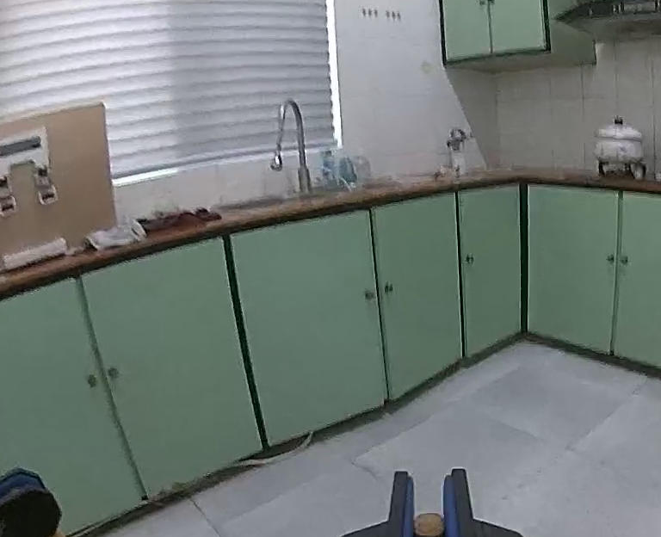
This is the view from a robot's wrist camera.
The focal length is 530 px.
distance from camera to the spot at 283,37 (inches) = 82.7
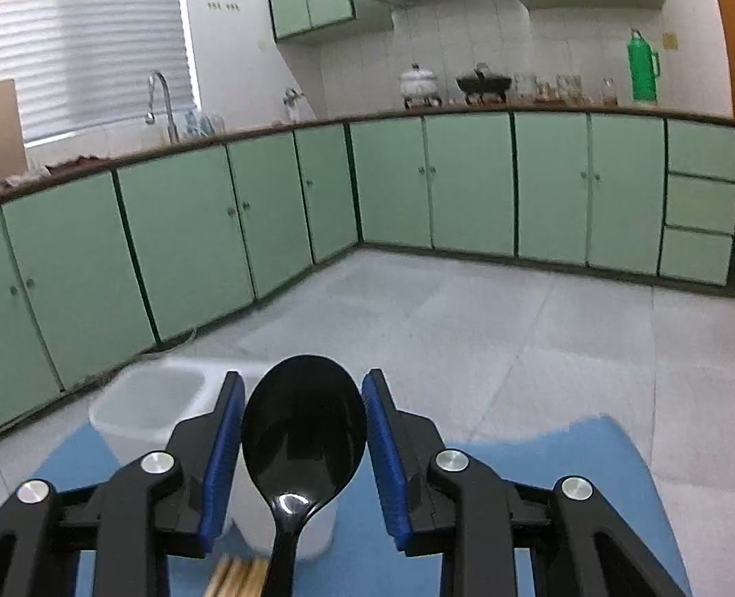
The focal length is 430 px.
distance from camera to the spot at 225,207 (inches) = 64.6
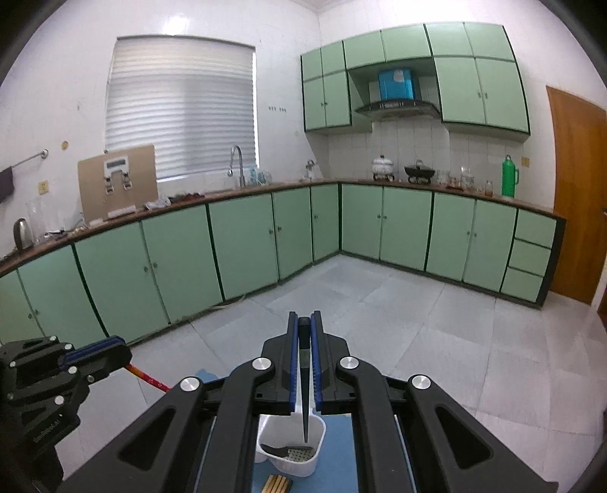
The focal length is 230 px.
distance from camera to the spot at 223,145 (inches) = 71.9
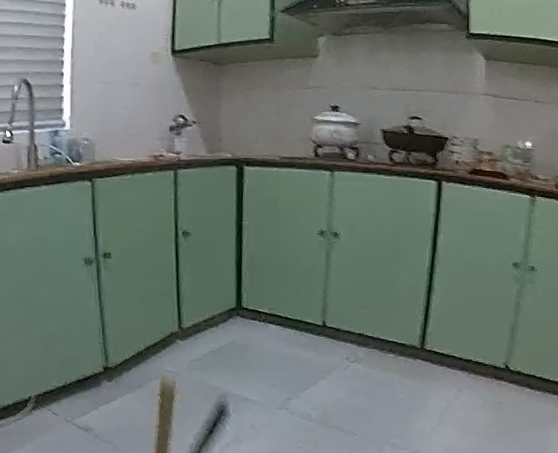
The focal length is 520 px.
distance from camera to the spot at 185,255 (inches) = 86.8
